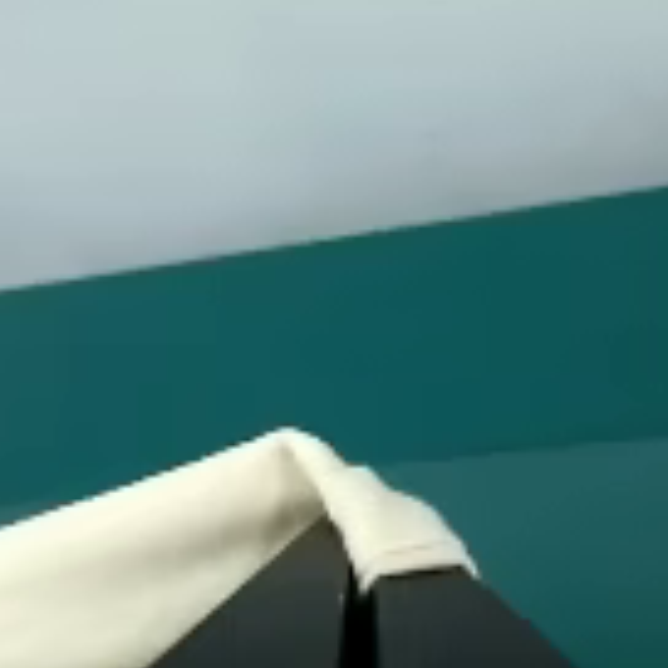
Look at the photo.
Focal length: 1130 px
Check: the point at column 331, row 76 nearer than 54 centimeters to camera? no
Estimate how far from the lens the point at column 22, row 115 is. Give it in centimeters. 88.9 centimeters, roughly.
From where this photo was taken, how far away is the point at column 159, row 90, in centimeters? About 88.0 centimeters.
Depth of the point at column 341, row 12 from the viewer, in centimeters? Roughly 84.5 centimeters from the viewpoint.
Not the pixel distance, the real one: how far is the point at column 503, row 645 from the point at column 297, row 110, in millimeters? The distance is about 806 millimeters.
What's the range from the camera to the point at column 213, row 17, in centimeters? The camera is 84.2 centimeters from the point at column 213, row 17.
